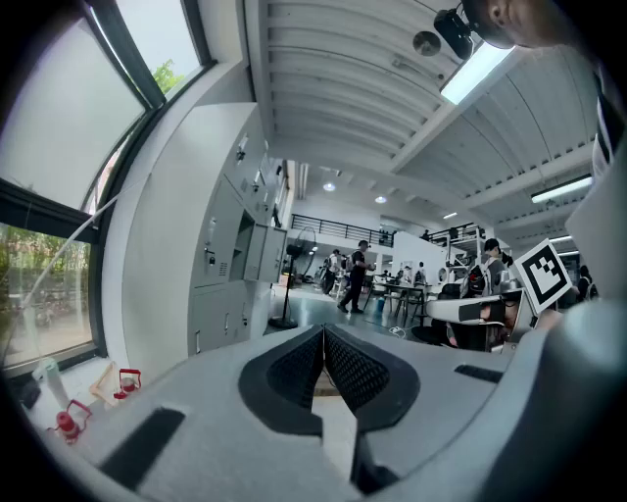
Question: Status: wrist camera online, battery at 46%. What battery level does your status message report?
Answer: The battery is at 46%.

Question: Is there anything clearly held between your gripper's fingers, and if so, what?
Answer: Nothing clearly held

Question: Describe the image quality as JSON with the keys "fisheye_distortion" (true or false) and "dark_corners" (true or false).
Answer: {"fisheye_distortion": true, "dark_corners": true}

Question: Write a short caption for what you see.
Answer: Busy workshop beside grey lockers

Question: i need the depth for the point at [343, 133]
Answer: Around 1.71 m

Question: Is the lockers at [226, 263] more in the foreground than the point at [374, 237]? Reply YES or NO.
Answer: YES

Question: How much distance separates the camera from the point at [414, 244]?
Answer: Around 4.64 m

